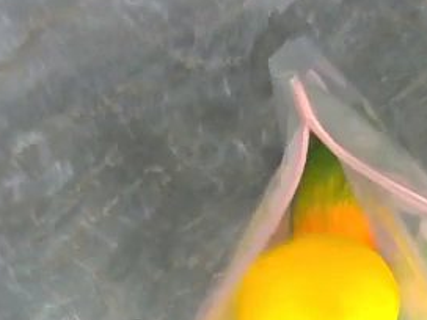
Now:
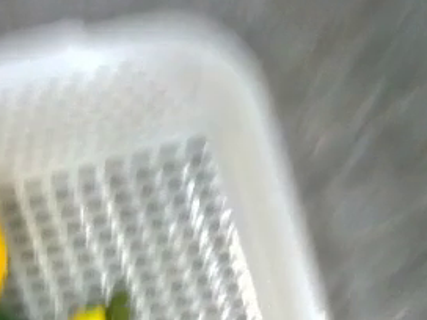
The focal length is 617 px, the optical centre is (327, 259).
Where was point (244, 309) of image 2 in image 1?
out of view
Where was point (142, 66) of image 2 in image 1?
out of view
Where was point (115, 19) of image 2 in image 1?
out of view
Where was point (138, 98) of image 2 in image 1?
out of view
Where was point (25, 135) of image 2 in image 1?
out of view
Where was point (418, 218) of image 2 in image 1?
out of view
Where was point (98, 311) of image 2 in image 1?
out of view
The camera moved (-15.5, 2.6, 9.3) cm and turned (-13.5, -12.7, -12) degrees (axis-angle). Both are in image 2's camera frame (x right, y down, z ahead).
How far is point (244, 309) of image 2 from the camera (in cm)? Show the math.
In image 1: out of view, so can't triangulate
Estimated depth ≈ 34.9 cm
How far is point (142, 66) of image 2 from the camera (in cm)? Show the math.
In image 1: out of view, so can't triangulate
Estimated depth ≈ 23.7 cm
